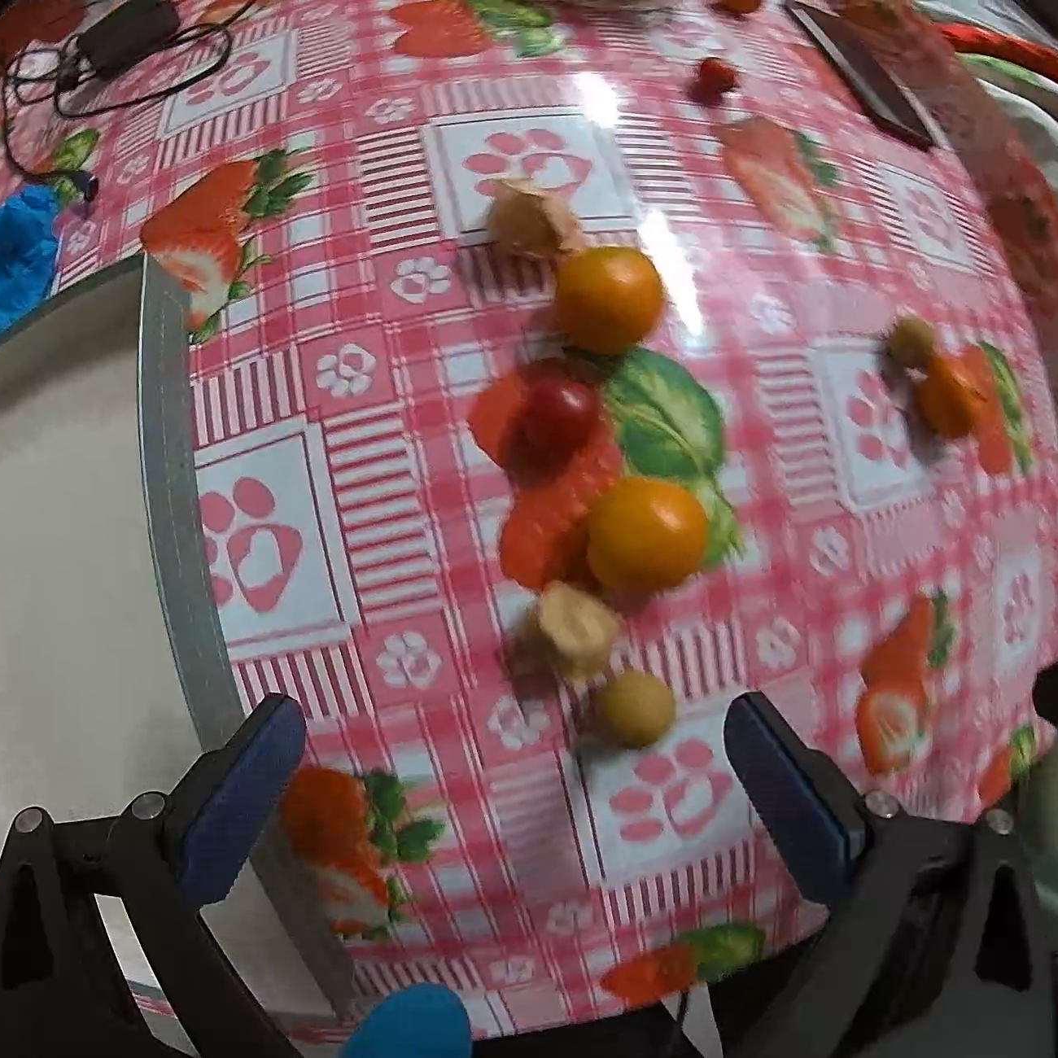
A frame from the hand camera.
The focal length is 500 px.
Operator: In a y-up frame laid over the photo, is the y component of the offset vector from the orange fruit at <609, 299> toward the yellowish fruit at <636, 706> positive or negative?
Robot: negative
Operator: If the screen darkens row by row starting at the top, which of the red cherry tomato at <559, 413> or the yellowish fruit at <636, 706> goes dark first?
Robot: the red cherry tomato
